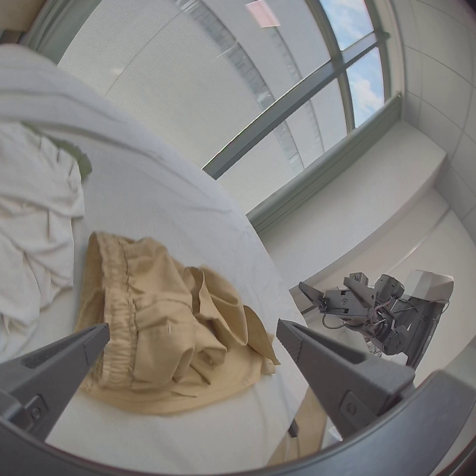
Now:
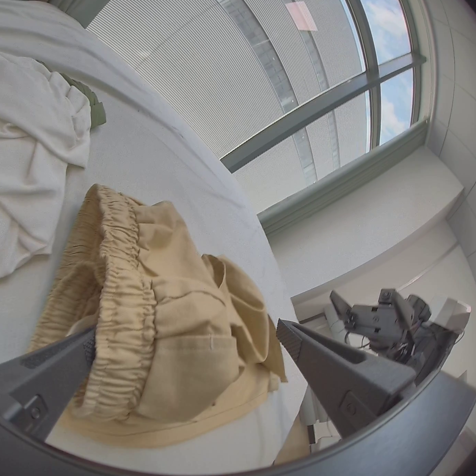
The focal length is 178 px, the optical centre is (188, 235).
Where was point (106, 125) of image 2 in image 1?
[93, 172]
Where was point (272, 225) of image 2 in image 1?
[264, 221]
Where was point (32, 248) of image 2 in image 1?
[60, 284]
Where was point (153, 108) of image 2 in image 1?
[131, 137]
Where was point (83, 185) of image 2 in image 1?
[85, 231]
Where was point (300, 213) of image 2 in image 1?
[288, 206]
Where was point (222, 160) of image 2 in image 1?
[205, 168]
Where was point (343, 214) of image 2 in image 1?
[330, 200]
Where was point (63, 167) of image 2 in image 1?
[69, 222]
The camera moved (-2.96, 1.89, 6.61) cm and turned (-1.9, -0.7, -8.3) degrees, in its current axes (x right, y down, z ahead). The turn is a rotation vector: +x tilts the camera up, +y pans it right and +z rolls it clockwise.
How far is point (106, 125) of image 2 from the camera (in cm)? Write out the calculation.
Match in image 1: (93, 172)
Lens distortion: too large to triangulate
Depth by eye ≈ 26.4 cm
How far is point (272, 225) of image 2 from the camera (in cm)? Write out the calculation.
Match in image 1: (264, 221)
Lens distortion: too large to triangulate
Depth by eye ≈ 183.4 cm
